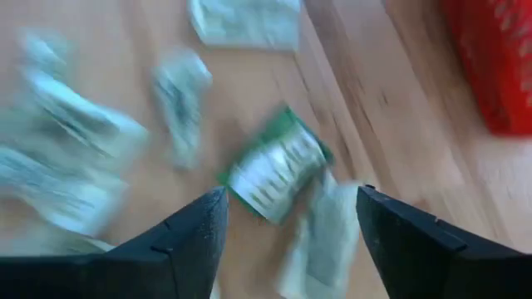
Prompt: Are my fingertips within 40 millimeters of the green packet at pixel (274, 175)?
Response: Yes

